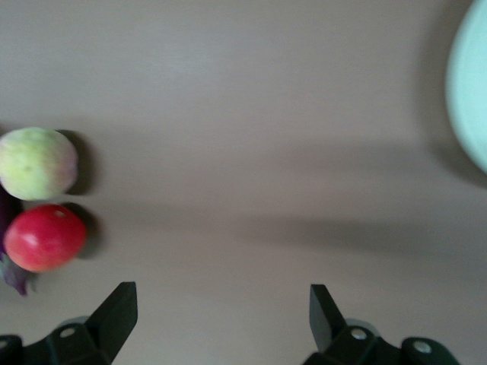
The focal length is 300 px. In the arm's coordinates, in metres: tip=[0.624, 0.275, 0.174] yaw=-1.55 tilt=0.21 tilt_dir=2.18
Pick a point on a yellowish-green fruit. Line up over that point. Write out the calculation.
Yellowish-green fruit: pixel (38, 157)
Spot straight below the gripper: (262, 200)
Error right in the picture ≈ -0.223 m
Error up in the picture ≈ 0.055 m
Picture right, in the arm's axes = (cos(yaw), sin(yaw)) = (cos(-1.55), sin(-1.55)) = (0.021, -1.000)
Picture up, in the arm's axes = (-sin(yaw), cos(yaw)) = (1.000, 0.021)
Move = error right × picture right + error up × picture up = -0.223 × (0.021, -1.000) + 0.055 × (1.000, 0.021) = (0.050, 0.224) m
New position = tip + move = (0.624, 0.275) + (0.050, 0.224) = (0.674, 0.499) m
Length of the move = √(0.050² + 0.224²) = 0.230 m
Lined up already (within 0.02 m)? 0.230 ≥ 0.02, so no
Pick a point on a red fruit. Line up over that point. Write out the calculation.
Red fruit: pixel (46, 236)
Spot straight below the gripper: (262, 200)
Error right in the picture ≈ -0.235 m
Error up in the picture ≈ -0.034 m
Picture right, in the arm's axes = (cos(yaw), sin(yaw)) = (cos(-1.55), sin(-1.55)) = (0.021, -1.000)
Picture up, in the arm's axes = (-sin(yaw), cos(yaw)) = (1.000, 0.021)
Move = error right × picture right + error up × picture up = -0.235 × (0.021, -1.000) + (-0.034) × (1.000, 0.021) = (-0.039, 0.234) m
New position = tip + move = (0.624, 0.275) + (-0.039, 0.234) = (0.585, 0.509) m
Length of the move = √((-0.039)² + 0.234²) = 0.237 m
Lined up already (within 0.02 m)? 0.237 ≥ 0.02, so no
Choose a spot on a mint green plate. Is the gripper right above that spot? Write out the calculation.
Mint green plate: pixel (467, 62)
Spot straight below the gripper: (262, 200)
Error right in the picture ≈ 0.182 m
Error up in the picture ≈ 0.136 m
Picture right, in the arm's axes = (cos(yaw), sin(yaw)) = (cos(-1.55), sin(-1.55)) = (0.021, -1.000)
Picture up, in the arm's axes = (-sin(yaw), cos(yaw)) = (1.000, 0.021)
Move = error right × picture right + error up × picture up = 0.182 × (0.021, -1.000) + 0.136 × (1.000, 0.021) = (0.140, -0.179) m
New position = tip + move = (0.624, 0.275) + (0.140, -0.179) = (0.764, 0.096) m
Length of the move = √(0.140² + (-0.179)²) = 0.227 m
Lined up (within 0.02 m)? 0.227 ≥ 0.02, so no
